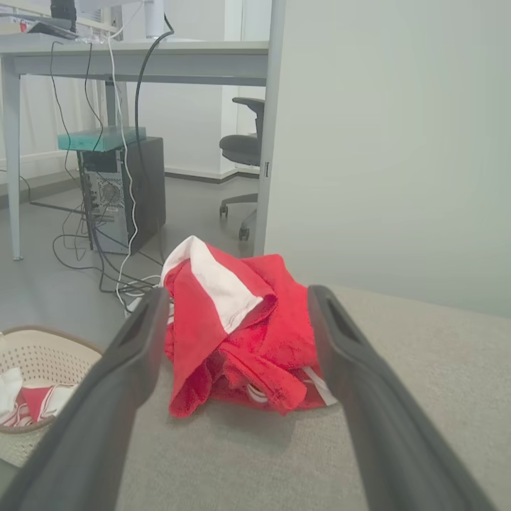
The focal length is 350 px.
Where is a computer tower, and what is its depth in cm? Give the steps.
Position in the image: (111, 179)
Endpoints: (120, 147), (133, 252)
Span in the image = √((133 - 120)² + (252 - 147)²) = 106 px
Real span ≈ 46.1 cm
Depth = focal length · real span / span in the image = 350 · 46.1 / 106 = 152.2 cm
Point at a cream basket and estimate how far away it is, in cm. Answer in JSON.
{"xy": [54, 357], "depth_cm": 80.2}
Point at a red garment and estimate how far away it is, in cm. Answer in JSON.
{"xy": [240, 334], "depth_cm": 30.0}
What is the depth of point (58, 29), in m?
1.080
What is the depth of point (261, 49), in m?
0.785
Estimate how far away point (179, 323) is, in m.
0.364
